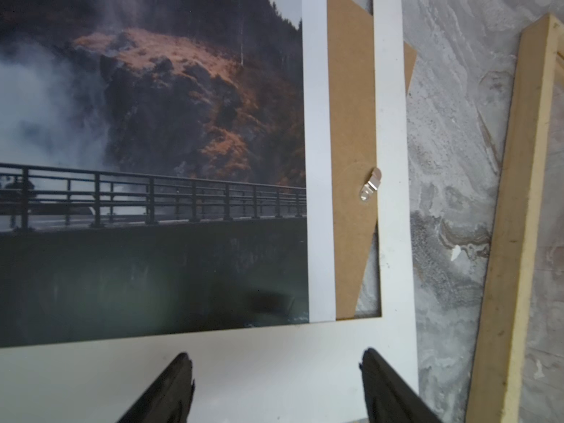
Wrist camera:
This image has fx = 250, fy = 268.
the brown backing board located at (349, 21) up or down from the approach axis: up
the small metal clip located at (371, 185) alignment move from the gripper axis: 62 mm right / 39 mm up
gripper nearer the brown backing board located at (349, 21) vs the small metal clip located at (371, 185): the small metal clip
